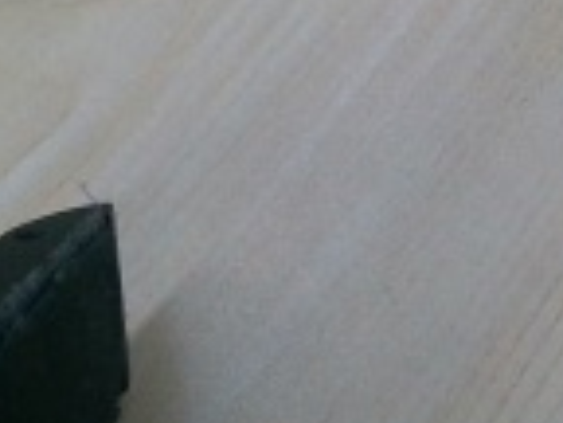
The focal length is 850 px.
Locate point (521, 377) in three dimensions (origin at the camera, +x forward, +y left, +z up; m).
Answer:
(0.101, -0.029, -0.020)

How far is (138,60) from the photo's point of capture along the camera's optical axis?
129 millimetres

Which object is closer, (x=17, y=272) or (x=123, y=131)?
(x=17, y=272)

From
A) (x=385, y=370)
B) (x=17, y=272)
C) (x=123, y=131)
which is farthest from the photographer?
(x=123, y=131)

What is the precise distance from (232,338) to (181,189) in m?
0.02

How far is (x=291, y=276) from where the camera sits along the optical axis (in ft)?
0.36

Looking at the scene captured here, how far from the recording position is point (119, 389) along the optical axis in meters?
0.10

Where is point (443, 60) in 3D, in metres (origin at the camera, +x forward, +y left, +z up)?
(0.123, -0.024, 0.022)

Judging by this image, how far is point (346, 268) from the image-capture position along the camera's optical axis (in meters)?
0.11

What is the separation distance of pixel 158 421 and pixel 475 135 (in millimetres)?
56

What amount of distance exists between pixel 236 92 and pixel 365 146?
0.83 inches

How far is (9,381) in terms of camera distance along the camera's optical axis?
71 mm

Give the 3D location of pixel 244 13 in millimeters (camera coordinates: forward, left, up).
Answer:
(131, 5, 30)

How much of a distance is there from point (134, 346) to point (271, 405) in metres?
0.02

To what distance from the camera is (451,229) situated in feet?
0.36

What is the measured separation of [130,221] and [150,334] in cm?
1.6

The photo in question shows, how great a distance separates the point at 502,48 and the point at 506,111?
0.44 inches

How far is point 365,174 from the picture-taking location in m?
0.12

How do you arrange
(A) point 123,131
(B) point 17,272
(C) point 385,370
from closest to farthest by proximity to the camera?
(B) point 17,272 < (C) point 385,370 < (A) point 123,131

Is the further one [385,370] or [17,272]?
[385,370]

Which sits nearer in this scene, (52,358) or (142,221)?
(52,358)

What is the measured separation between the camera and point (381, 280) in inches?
4.28

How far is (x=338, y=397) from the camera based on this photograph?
10.3 cm
